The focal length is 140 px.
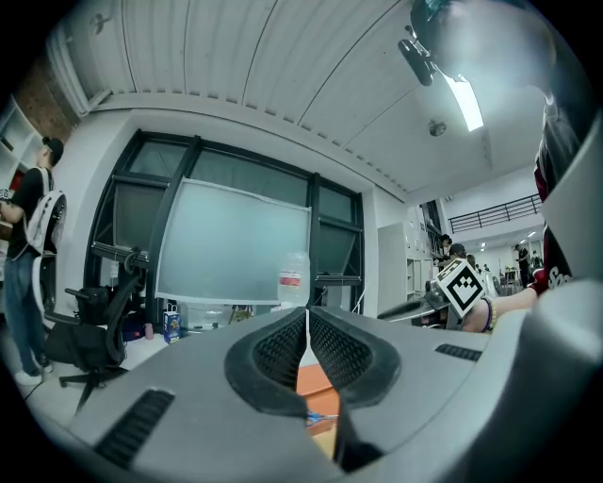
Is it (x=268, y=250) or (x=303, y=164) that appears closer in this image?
(x=268, y=250)

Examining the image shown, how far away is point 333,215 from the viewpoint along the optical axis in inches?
86.67

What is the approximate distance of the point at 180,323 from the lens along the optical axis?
3.527ft

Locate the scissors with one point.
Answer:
[318,415]

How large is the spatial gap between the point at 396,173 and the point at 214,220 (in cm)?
282.6

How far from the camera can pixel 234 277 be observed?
136.0 cm

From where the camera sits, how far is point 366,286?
1963 millimetres

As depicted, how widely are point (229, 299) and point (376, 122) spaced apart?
8.471 feet

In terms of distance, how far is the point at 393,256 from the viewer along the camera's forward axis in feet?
5.501

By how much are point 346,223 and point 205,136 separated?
2187mm

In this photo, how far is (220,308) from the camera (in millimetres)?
1345

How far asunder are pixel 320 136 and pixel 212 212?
163.2 centimetres

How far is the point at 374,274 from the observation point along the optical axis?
187.9 cm

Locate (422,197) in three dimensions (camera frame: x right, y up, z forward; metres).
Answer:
(2.434, 0.884, 2.347)

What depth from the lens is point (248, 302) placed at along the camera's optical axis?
1.382 metres

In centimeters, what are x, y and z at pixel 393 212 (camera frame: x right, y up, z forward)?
(164.4, 51.5, 232.9)

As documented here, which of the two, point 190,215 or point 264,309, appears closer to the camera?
point 190,215

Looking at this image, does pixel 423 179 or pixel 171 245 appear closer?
pixel 171 245
